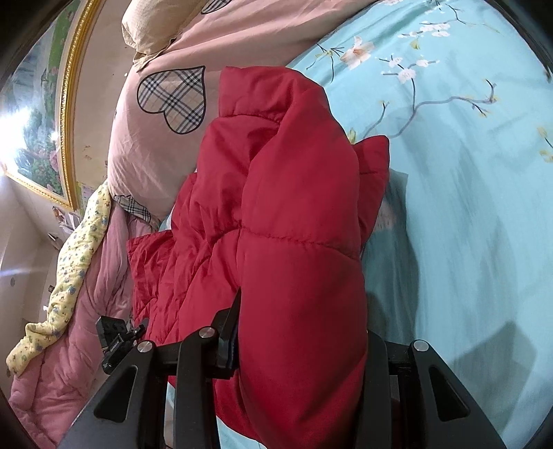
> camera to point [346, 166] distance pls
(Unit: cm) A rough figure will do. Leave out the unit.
9
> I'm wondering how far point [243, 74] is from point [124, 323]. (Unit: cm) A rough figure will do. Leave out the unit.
55
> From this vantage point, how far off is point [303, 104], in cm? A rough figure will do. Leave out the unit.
11
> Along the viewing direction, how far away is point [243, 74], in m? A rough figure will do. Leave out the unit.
0.13
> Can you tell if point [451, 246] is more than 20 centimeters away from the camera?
No
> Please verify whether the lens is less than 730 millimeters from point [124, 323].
Yes
